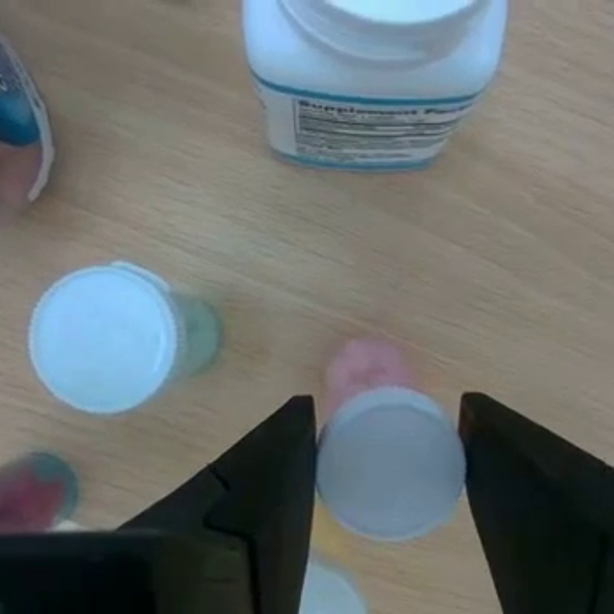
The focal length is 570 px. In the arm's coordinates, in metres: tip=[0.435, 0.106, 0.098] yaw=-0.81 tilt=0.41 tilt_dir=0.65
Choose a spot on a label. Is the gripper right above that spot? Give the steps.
Label: at (347, 132)
Going straight down, the gripper lands at: (387, 421)
Gap right in the picture ~ -0.006 m
Gap up in the picture ~ 0.062 m
Picture right, in the arm's axes = (cos(yaw), sin(yaw)) = (cos(-0.81), sin(-0.81)) = (0.689, -0.724)
Picture up, in the arm's axes = (-sin(yaw), cos(yaw)) = (0.724, 0.689)
Move = gap right * picture right + gap up * picture up = -0.006 * (0.689, -0.724) + 0.062 * (0.724, 0.689) = (0.041, 0.047) m
Target = tip + move = (0.435, 0.106) + (0.041, 0.047) = (0.476, 0.153) m
Length of the move = sqrt(0.041**2 + 0.047**2) = 0.062 m
Lined up (within 0.02 m)? 0.062 >= 0.02, so no
